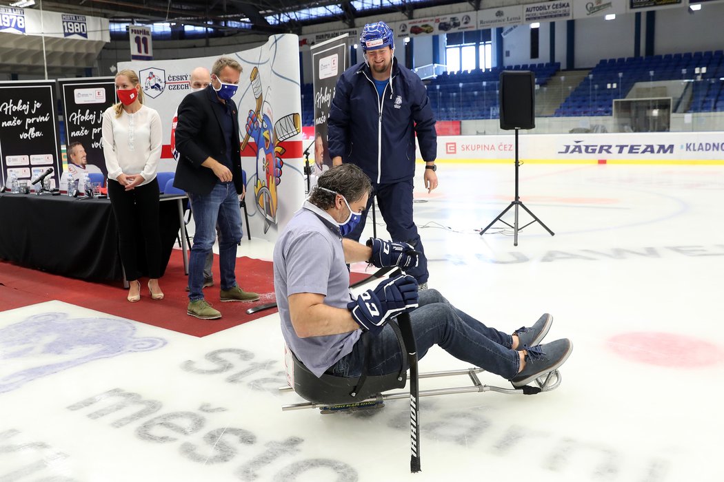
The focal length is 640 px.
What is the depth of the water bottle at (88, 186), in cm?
463.7
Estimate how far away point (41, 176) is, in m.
5.207
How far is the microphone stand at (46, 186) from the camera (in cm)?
523.6
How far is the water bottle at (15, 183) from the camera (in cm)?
535.2
